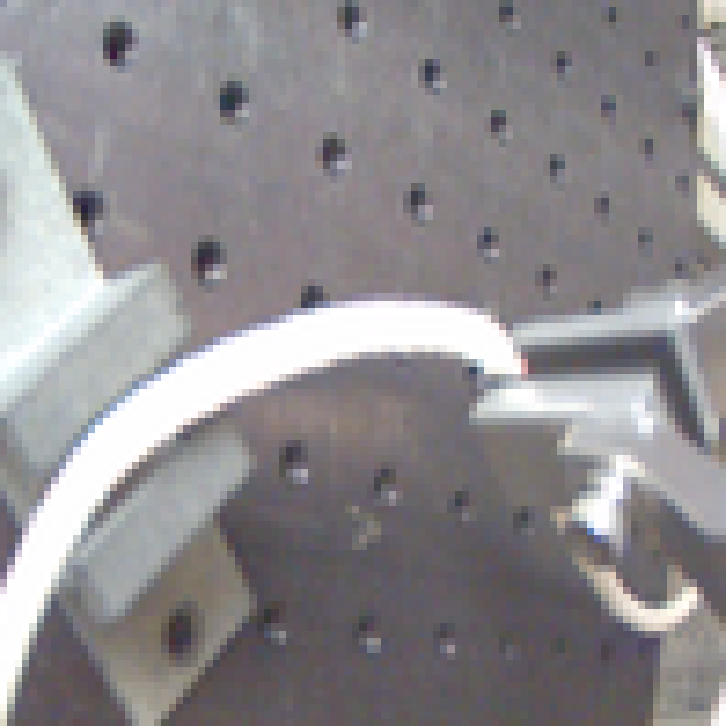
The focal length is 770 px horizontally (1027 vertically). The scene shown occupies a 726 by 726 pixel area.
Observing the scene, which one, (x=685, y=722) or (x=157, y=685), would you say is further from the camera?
(x=685, y=722)

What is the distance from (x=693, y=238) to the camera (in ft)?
0.850

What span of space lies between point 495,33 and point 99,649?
14.6 cm

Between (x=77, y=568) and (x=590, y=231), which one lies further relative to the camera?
(x=590, y=231)

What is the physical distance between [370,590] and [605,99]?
138 mm

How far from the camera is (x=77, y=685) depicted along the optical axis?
122 millimetres

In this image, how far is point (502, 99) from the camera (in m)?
0.193

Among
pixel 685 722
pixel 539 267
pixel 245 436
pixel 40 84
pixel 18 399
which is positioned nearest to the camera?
pixel 18 399

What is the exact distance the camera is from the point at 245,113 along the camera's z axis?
5.76 inches

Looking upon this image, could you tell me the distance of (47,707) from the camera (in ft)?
0.387

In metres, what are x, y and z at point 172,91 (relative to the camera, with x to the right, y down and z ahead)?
(-0.035, -0.038, 0.136)

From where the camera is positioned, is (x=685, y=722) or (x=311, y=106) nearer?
(x=311, y=106)

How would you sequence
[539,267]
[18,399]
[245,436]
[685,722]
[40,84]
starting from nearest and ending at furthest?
[18,399]
[40,84]
[245,436]
[539,267]
[685,722]

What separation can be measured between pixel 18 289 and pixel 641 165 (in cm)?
19.4

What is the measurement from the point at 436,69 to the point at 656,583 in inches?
5.74

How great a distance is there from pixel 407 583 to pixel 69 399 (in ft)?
0.307

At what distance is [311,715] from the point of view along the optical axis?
0.152 metres

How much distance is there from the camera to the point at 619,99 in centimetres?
23.0

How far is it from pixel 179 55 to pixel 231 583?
0.074m

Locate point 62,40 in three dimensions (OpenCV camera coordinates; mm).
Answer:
(-52, -42, 122)

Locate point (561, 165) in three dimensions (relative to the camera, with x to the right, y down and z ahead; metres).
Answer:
(0.056, -0.042, 0.210)

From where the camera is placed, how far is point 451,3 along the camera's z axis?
0.182 meters

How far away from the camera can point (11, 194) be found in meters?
0.114
